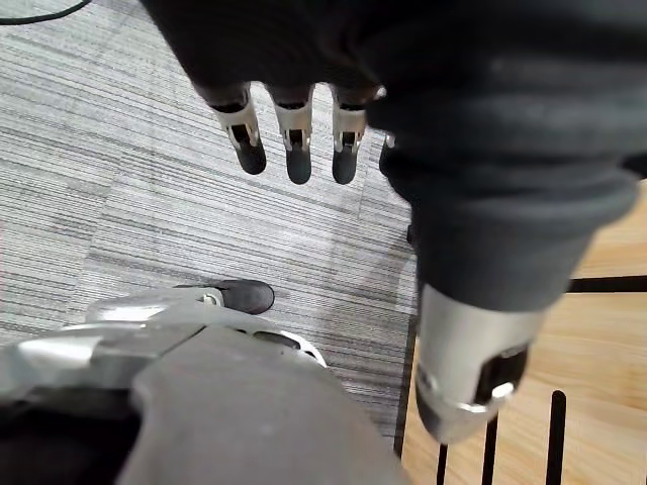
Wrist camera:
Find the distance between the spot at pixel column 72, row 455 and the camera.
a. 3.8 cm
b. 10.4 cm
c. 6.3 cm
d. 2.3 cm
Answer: b.
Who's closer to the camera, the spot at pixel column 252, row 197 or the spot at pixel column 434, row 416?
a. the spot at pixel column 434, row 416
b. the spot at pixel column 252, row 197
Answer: a.
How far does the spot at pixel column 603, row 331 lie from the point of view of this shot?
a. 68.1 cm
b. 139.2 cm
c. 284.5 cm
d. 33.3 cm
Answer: d.
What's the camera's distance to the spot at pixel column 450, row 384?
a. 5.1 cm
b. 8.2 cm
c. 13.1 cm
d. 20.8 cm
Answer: b.
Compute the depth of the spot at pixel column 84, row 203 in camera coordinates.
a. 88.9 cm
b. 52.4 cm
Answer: b.
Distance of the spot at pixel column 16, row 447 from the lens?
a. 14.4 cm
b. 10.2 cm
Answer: b.
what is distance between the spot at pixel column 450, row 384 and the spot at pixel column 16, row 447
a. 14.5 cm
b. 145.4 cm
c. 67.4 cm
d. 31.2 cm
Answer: a.
